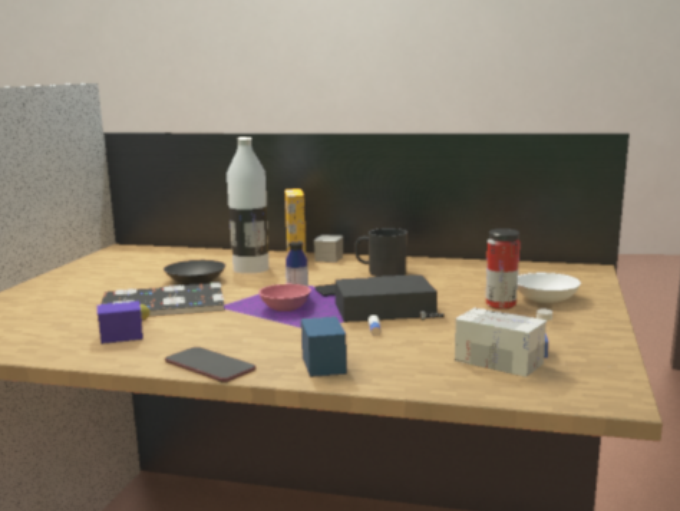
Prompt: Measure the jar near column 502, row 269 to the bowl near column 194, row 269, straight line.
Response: 2.4 feet

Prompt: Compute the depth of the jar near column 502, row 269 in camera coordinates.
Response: 4.9 feet

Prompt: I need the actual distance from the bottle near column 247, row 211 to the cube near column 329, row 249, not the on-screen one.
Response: 0.8 feet

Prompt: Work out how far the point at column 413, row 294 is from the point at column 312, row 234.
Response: 2.0 feet

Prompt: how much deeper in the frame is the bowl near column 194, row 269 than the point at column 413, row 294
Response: 1.2 feet

